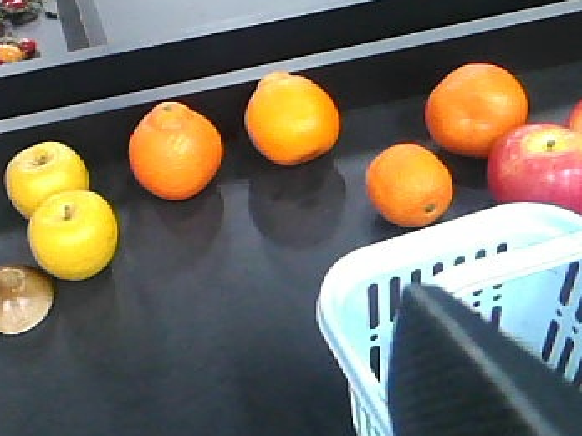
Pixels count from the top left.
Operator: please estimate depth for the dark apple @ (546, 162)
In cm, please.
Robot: 69.0 cm
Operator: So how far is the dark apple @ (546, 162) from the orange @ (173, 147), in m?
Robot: 0.322 m
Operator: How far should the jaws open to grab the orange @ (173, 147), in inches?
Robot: 3.5 in
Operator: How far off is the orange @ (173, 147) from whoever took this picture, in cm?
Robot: 78.2 cm
